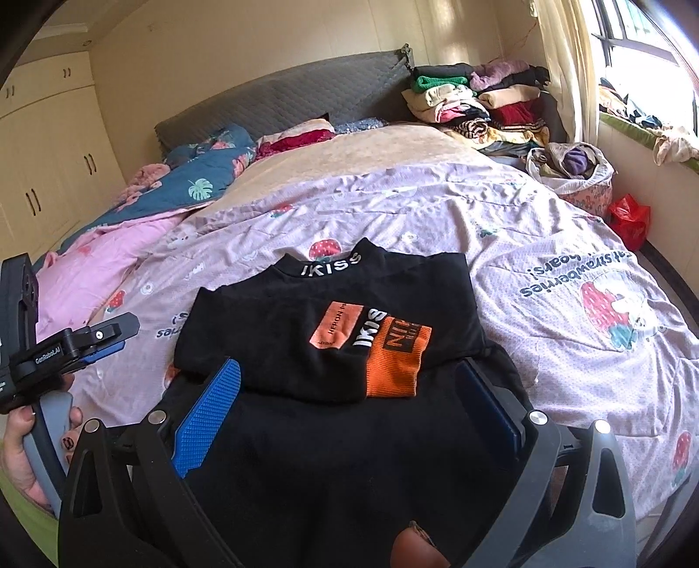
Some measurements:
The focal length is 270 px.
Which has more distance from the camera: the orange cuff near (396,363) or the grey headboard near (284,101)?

The grey headboard.

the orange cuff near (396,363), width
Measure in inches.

2.1 in.

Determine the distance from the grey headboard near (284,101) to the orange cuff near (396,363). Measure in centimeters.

204.7 cm.

